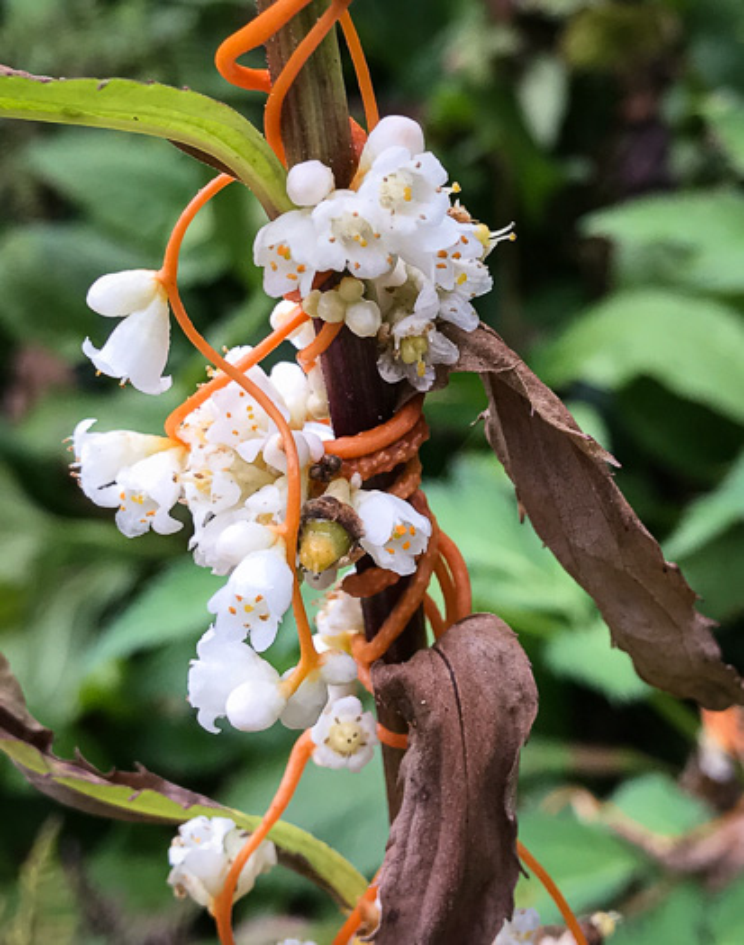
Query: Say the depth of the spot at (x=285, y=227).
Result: 7.4 cm
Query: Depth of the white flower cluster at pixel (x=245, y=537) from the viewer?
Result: 7.5 cm
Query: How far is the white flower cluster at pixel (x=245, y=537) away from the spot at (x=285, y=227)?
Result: 1.4 cm
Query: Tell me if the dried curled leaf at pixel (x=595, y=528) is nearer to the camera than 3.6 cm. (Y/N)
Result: N
